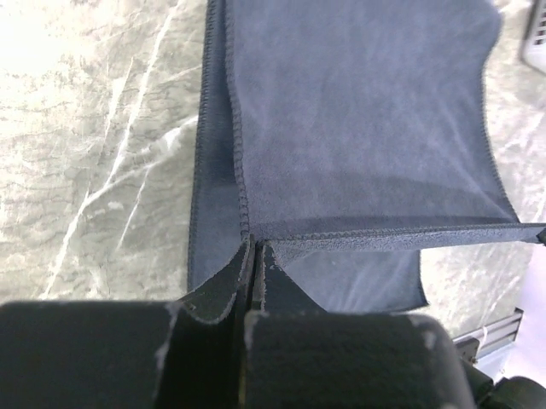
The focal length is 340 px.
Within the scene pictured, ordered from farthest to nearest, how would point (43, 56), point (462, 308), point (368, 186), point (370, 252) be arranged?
point (462, 308), point (370, 252), point (368, 186), point (43, 56)

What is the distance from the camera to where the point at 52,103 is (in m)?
0.182

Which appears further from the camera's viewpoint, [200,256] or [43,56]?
[200,256]

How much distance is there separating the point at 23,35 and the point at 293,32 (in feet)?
0.553

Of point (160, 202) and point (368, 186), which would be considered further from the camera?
point (368, 186)

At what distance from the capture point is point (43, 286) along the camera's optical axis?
0.666 feet

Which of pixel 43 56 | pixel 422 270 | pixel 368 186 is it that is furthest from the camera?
pixel 422 270

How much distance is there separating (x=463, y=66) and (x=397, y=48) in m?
0.115

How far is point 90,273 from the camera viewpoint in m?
0.215

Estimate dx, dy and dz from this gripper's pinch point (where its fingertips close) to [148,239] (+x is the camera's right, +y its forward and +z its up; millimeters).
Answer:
(-80, 81, -5)

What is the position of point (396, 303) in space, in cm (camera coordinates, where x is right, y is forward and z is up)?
(15.0, 40.1, -11.7)

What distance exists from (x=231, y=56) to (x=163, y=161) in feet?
0.281

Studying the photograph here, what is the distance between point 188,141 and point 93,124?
0.058m

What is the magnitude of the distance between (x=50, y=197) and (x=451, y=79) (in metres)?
0.393

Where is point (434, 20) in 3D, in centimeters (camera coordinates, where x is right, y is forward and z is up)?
(16.0, 32.4, 18.3)

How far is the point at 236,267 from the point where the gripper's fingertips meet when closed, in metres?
0.043

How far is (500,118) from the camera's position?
44.5 cm

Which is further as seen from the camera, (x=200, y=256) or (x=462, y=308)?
(x=462, y=308)

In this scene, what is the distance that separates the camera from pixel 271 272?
102mm

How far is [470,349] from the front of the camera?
0.570 metres

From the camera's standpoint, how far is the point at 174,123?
0.220 m

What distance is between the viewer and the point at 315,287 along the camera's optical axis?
1.072 ft

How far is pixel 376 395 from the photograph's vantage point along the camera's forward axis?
29mm

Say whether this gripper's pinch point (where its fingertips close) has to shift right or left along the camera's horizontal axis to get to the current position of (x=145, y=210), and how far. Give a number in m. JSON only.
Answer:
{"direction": "left", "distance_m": 0.079}

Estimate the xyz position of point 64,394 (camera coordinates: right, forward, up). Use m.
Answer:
(-0.018, 0.029, -0.016)

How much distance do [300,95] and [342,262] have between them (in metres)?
0.170

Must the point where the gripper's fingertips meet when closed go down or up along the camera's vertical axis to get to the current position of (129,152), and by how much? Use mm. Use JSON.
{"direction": "up", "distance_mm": 52}
